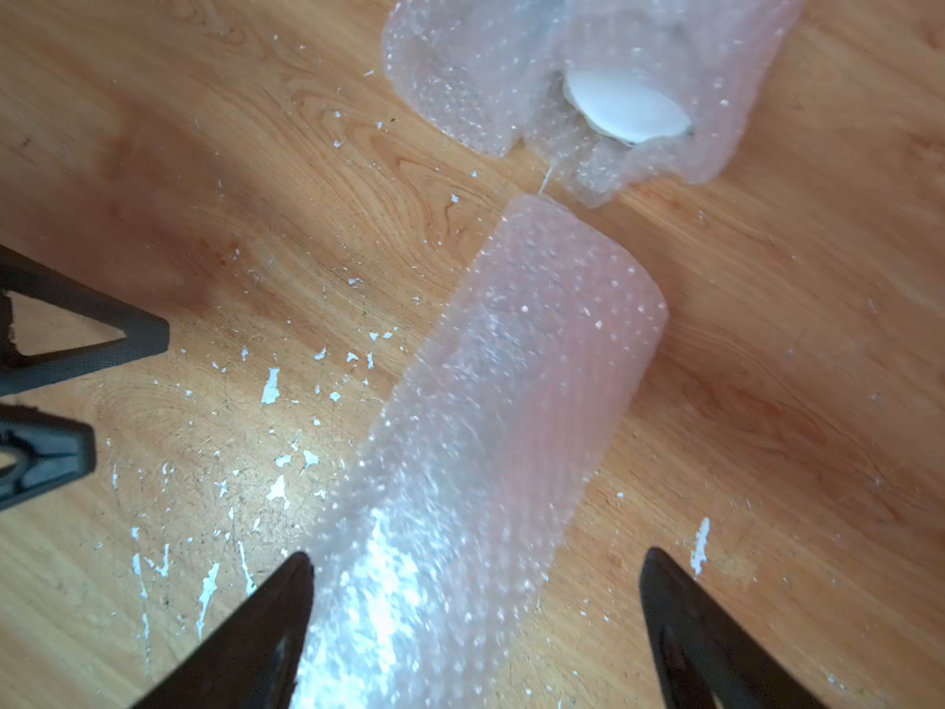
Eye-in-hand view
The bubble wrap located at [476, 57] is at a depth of 18.5 cm.
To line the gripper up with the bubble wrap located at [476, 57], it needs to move 0.3 cm left.
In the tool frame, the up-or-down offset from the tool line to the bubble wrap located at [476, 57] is 11.7 cm up.
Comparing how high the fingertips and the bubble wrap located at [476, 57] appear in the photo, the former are lower.
